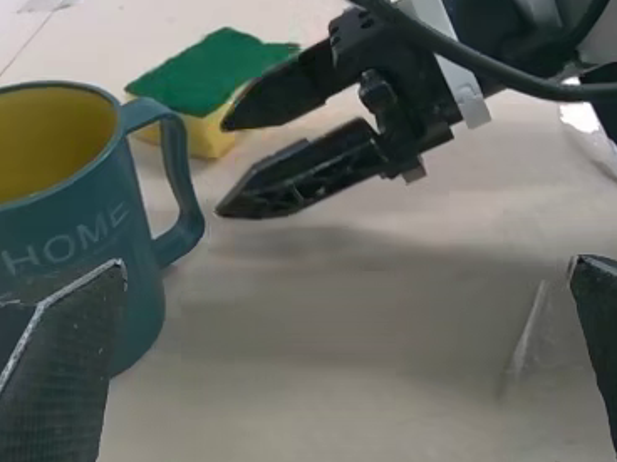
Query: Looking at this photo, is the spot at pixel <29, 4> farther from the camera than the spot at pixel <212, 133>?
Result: Yes.
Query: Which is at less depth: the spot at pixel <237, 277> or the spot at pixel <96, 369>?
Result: spot at pixel <96, 369>
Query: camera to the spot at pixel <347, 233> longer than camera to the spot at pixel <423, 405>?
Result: Yes.
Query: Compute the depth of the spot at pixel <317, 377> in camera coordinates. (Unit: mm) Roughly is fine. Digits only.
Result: 241
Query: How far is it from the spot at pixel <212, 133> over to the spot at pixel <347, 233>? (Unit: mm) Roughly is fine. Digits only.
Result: 100
